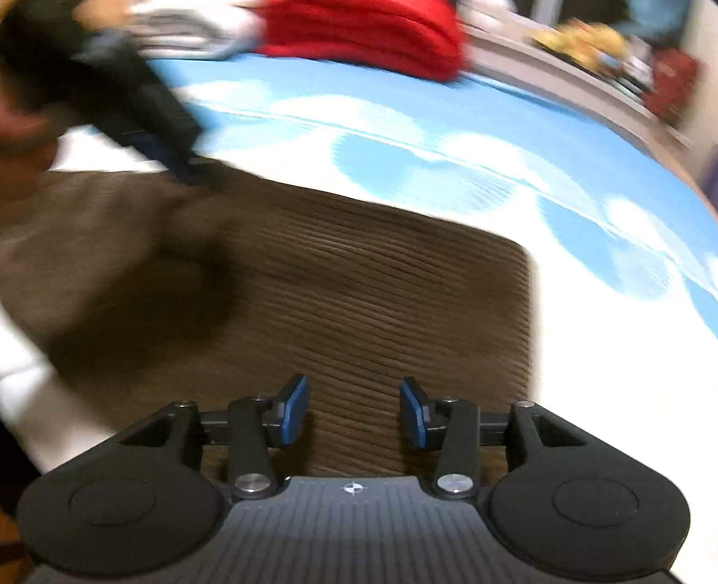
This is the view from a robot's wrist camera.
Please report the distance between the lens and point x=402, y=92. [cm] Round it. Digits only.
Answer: 61
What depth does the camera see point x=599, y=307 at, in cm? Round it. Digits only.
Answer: 29
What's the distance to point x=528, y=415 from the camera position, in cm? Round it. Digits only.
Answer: 8
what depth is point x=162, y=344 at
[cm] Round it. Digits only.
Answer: 19
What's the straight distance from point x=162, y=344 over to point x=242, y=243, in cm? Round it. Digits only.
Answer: 9
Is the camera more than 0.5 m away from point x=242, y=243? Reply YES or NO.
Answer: NO
